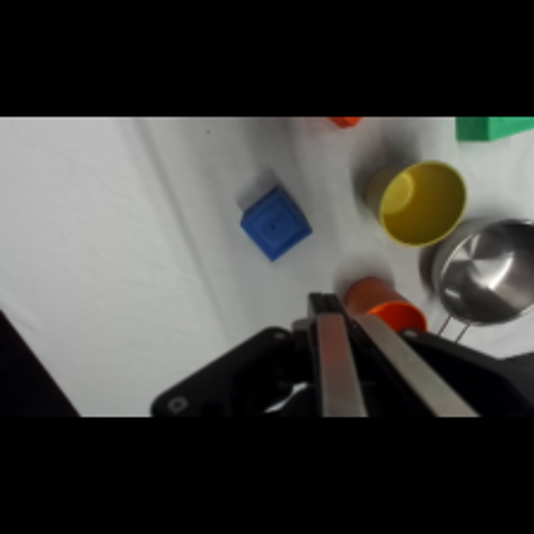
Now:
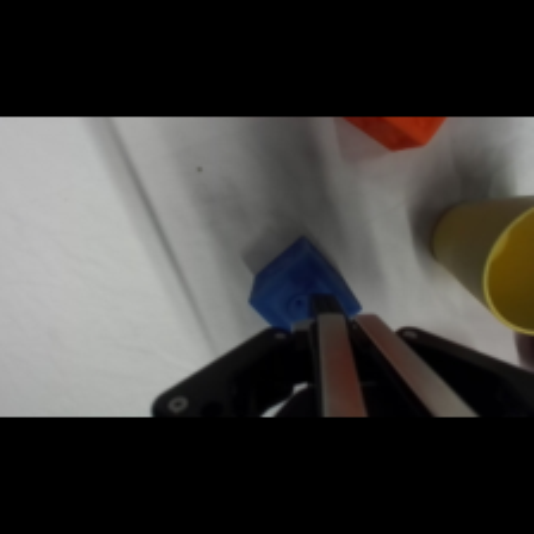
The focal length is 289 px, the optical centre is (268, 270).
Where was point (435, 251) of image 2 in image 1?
[366, 200]
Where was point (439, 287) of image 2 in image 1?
[369, 226]
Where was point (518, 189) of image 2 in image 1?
[422, 159]
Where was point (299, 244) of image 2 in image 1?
[275, 190]
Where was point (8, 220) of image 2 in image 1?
[63, 161]
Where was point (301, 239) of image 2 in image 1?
[277, 187]
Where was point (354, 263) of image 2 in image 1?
[312, 206]
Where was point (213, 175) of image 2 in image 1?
[217, 136]
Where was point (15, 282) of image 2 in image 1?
[66, 209]
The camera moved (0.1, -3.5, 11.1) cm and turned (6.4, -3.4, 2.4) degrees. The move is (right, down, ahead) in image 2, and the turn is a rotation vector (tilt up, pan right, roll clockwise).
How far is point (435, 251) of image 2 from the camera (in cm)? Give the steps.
Same point in image 1: (366, 200)
Lens distortion: small
Without the rotation = (366, 200) rotated by (-6.4, 3.4, -2.4) degrees = (381, 228)
Parallax in x = 381 - 435 = -54 px
Pixels from centre = 381 - 268 = 113 px
Depth = (focal length × move right - pixels from centre × move ahead) / parallax = (289 × 0.1 - 113 × 11.1) / (-54) = (28.9 - 1254.3) / (-54) = -1225.4 / (-54) = 22.7 cm
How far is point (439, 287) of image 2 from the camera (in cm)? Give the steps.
Same point in image 1: (369, 226)
Lens distortion: small
Without the rotation = (369, 226) rotated by (-6.4, 3.4, -2.4) degrees = (386, 253)
Parallax in x = 386 - 439 = -53 px
Pixels from centre = 386 - 268 = 118 px
Depth = (focal length × move right - pixels from centre × move ahead) / parallax = (289 × 0.1 - 118 × 11.1) / (-53) = (28.9 - 1309.8) / (-53) = -1280.9 / (-53) = 24.2 cm
